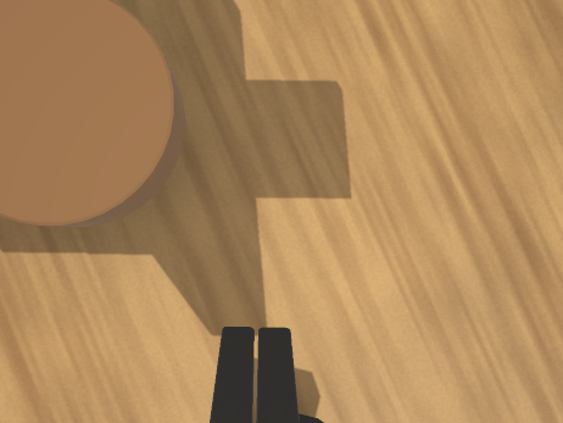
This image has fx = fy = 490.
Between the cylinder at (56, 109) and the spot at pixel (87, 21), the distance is 2.1 cm.
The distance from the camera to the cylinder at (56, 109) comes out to 10.8 cm.
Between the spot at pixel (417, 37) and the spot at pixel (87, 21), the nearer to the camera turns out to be the spot at pixel (87, 21).
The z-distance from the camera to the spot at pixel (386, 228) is 13.2 cm.
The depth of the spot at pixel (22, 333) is 12.5 cm.
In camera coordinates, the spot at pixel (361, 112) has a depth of 13.3 cm.
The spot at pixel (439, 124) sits 13.4 cm from the camera.
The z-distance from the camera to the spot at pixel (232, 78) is 13.1 cm.
